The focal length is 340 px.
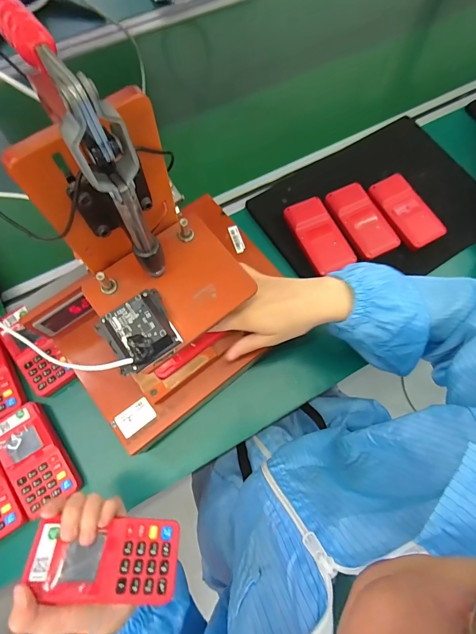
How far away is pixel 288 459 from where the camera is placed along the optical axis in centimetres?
35.2

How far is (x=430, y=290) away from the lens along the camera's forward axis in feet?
1.227

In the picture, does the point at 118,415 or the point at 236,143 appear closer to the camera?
the point at 118,415

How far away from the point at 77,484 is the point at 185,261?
0.968ft

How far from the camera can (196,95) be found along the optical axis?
881 mm

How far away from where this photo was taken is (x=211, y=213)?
1.524 feet

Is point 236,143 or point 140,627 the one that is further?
point 236,143

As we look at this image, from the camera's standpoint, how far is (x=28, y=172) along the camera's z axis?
211mm

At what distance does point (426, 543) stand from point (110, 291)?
30.2cm

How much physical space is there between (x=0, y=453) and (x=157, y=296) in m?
0.283

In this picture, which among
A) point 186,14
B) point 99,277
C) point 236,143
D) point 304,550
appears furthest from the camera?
point 236,143

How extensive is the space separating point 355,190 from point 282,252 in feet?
0.484

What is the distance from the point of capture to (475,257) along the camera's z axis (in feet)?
1.736

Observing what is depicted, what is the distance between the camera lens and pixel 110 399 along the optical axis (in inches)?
15.12

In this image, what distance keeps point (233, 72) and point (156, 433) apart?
2.958ft

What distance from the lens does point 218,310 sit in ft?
1.060

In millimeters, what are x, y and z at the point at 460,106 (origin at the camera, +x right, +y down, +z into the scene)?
(410, -388, 628)

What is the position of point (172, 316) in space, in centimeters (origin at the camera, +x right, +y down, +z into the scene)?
(-6.1, 0.0, 31.8)

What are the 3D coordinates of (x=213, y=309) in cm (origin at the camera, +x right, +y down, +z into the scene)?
(-2.3, -0.7, 32.3)

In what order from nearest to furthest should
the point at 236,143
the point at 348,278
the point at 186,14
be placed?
1. the point at 348,278
2. the point at 186,14
3. the point at 236,143

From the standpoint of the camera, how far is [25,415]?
41.6 centimetres

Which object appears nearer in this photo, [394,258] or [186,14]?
[394,258]

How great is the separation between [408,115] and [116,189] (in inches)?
24.45
